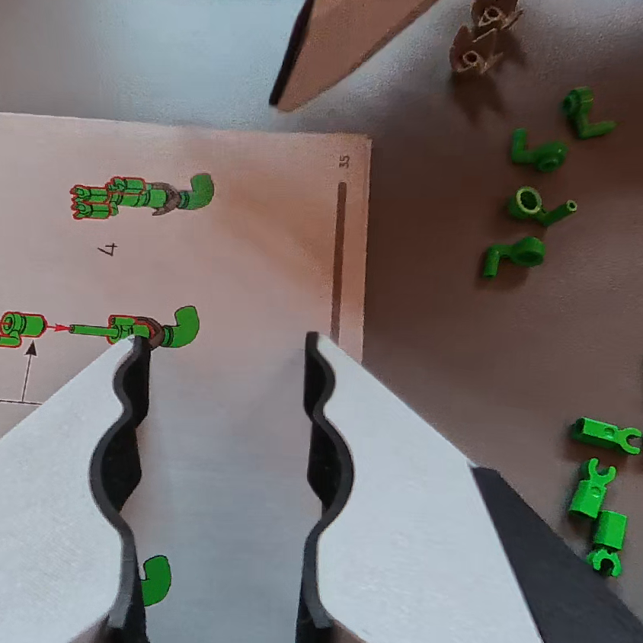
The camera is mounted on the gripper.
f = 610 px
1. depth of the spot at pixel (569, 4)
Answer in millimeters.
around 210 mm
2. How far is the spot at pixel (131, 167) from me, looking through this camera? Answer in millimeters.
around 170 mm
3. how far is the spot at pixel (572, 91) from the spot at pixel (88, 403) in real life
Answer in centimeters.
around 15.8 cm
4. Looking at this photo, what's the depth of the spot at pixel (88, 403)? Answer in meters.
around 0.102 m
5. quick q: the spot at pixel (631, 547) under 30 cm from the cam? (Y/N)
Y
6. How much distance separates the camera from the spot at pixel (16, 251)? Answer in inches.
around 6.2 in
